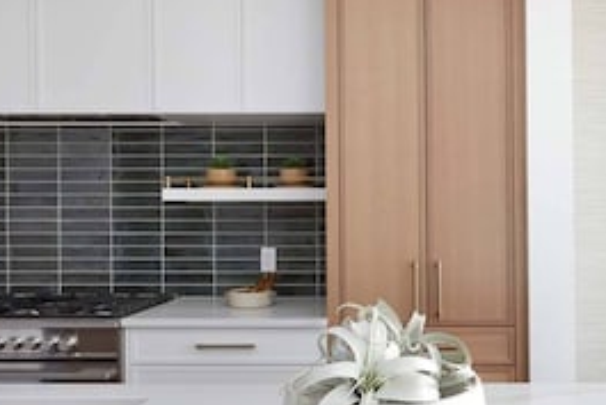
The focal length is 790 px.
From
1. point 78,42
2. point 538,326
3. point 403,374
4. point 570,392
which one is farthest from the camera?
point 78,42

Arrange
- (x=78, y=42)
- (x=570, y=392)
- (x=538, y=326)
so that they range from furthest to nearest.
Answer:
(x=78, y=42) > (x=538, y=326) > (x=570, y=392)

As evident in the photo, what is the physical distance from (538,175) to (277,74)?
3.55 feet

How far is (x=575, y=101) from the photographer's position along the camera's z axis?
3384 millimetres

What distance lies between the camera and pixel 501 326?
2.74 meters

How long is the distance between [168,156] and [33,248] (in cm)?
71

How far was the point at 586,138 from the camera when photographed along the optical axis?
11.1 feet

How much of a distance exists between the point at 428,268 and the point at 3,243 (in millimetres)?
1972

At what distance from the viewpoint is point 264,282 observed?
3.34 m

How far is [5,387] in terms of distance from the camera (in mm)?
1801

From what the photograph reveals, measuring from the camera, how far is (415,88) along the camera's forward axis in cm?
284

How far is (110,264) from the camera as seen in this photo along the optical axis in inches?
145

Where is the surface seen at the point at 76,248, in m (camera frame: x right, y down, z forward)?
(-0.97, 0.21, 3.70)

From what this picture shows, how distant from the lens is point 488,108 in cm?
278

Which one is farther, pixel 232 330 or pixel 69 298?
pixel 69 298

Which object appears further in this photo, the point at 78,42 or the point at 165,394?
the point at 78,42

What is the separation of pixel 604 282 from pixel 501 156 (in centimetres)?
99

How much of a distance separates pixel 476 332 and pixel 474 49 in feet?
3.34

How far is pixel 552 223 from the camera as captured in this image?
8.76ft

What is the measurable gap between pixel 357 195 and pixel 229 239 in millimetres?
904

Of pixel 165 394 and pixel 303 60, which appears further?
pixel 303 60

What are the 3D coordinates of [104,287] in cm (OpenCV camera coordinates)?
(-85, 38, 368)

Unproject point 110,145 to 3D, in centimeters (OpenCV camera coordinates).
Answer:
(-82, -25, 371)
